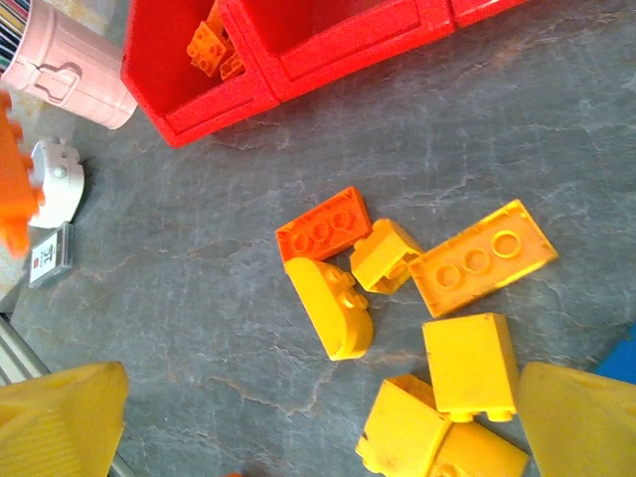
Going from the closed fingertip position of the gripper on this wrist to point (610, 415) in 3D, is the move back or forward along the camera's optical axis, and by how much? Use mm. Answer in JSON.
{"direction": "back", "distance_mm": 28}

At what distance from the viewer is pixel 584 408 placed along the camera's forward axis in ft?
0.234

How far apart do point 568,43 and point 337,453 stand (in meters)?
0.255

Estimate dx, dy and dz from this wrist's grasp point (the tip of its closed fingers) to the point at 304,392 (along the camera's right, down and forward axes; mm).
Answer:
(-11, 64, 151)

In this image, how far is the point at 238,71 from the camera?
31.3 centimetres

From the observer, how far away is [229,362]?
28.5 centimetres

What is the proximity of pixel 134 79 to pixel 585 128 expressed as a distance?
0.307 metres

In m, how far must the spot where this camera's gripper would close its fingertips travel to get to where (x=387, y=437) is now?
0.107

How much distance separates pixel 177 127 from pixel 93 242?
20.5 cm

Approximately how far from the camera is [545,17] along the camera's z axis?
0.207m

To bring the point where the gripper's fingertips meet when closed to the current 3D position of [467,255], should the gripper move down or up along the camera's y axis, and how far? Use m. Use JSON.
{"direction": "up", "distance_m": 0.025}

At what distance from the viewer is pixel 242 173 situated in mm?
318

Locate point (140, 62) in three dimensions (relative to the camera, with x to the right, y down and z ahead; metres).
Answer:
(-0.146, -0.139, 0.310)

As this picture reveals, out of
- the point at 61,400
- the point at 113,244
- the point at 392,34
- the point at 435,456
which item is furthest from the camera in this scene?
the point at 113,244

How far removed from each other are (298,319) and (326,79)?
0.157 meters

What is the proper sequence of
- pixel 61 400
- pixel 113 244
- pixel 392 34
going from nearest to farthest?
pixel 61 400
pixel 392 34
pixel 113 244

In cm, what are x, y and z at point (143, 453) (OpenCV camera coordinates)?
(-14.7, 18.0, 31.8)

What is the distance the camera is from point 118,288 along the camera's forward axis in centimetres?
38.8

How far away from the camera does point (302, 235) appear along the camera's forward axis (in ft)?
0.837

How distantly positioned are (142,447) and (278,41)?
335 millimetres

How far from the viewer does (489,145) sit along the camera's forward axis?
0.210 m

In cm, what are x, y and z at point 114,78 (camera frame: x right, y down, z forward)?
(-22.3, -16.9, 41.4)

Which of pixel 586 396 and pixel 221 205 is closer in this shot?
pixel 586 396

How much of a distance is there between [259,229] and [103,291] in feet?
0.721

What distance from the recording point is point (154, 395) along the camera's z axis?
0.325m

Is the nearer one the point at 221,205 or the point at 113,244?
the point at 221,205

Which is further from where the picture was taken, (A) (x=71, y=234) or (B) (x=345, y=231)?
(A) (x=71, y=234)
